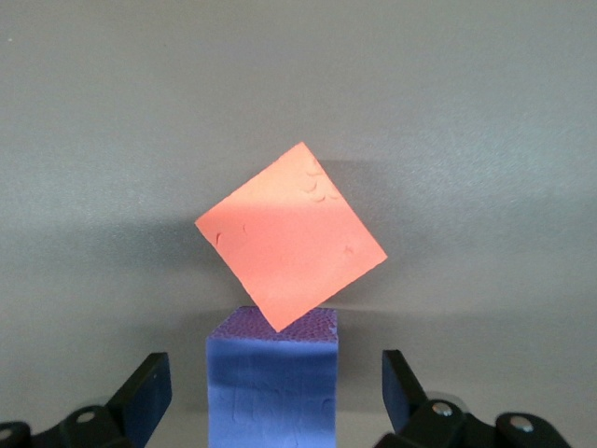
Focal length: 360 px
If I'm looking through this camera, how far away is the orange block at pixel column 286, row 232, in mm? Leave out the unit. 156
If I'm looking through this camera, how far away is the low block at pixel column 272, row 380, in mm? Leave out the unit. 164
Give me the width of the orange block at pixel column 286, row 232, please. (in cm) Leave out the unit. 5.8
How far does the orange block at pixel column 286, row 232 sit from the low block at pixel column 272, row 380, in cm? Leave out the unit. 6.8
